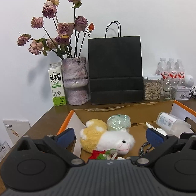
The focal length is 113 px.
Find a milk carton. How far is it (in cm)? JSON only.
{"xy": [56, 86], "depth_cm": 54.5}
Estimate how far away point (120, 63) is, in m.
0.50
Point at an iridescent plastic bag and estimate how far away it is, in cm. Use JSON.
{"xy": [118, 122], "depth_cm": 26.7}
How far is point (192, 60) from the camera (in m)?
0.59
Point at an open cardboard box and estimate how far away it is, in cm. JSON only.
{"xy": [141, 114], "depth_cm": 33.6}
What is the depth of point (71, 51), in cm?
48.9
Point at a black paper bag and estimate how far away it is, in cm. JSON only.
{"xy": [114, 69], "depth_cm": 51.2}
